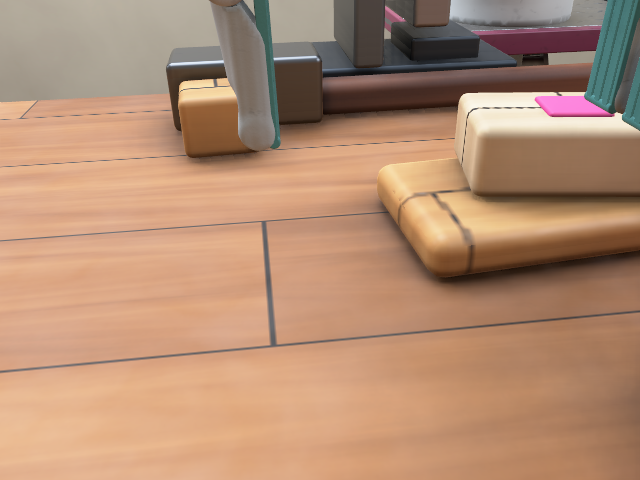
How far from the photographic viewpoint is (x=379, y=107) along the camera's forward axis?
452 millimetres

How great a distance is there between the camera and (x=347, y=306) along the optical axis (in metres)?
0.24

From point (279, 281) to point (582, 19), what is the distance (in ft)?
2.00

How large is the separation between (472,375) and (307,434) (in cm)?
6.3

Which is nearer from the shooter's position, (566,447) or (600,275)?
(566,447)

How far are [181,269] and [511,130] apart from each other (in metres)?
0.16

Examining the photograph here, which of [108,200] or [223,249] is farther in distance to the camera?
[108,200]

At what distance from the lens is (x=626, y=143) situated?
10.18 inches

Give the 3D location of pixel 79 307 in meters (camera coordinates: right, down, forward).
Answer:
(-0.101, 0.028, 0.245)

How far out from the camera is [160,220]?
0.31 metres

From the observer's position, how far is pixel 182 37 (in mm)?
2004

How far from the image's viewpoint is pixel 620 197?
275mm

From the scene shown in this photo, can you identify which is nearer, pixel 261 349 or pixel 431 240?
pixel 261 349

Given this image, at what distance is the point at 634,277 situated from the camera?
25.7cm

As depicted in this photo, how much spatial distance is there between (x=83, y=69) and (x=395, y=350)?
208.6 centimetres

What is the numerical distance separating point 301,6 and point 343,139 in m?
1.75

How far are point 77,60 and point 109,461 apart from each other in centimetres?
209.2

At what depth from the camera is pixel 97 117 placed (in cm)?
46.0

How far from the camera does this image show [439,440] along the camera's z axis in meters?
0.18

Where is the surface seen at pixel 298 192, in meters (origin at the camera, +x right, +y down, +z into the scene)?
(-0.012, -0.027, 0.337)

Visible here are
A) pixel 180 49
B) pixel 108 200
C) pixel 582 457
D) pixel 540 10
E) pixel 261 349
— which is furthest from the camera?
pixel 540 10

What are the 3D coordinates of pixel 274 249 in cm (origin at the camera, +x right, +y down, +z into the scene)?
(-2.2, 0.5, 28.3)

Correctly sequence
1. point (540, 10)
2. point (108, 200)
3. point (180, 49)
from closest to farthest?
point (108, 200)
point (180, 49)
point (540, 10)
